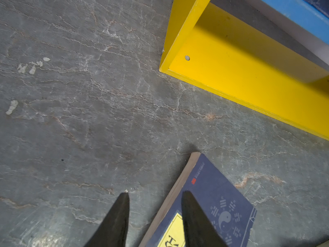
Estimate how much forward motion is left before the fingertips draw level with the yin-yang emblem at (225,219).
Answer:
0.052 m
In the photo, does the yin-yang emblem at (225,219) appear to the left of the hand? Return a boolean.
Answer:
false
